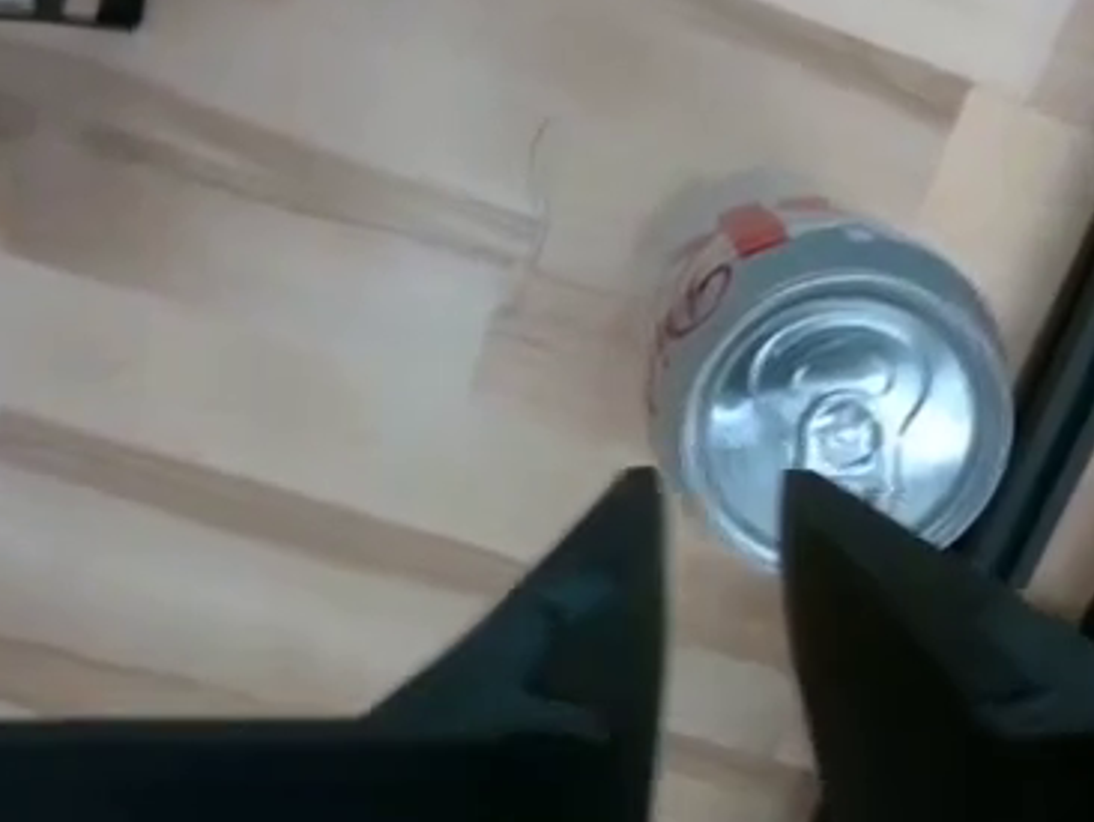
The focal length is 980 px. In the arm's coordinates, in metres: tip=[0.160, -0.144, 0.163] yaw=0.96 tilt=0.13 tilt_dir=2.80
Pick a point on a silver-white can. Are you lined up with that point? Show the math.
Silver-white can: at (853, 416)
Going straight down, the gripper lands at: (730, 391)
Error right in the image ≈ 0.020 m
Error up in the image ≈ -0.004 m
Image right, in the arm's axes = (cos(yaw), sin(yaw)) = (cos(0.96), sin(0.96)) = (0.574, 0.819)
Image up, in the arm's axes = (-sin(yaw), cos(yaw)) = (-0.819, 0.574)
Move = error right × image right + error up × image up = 0.020 × (0.574, 0.819) + (-0.004) × (-0.819, 0.574) = (0.015, 0.014) m
Goal = tip + move = (0.160, -0.144) + (0.015, 0.014) = (0.175, -0.130) m
Length of the move = √(0.015² + 0.014²) = 0.021 m
Lined up (within 0.02 m)? 0.021 ≥ 0.02, so no
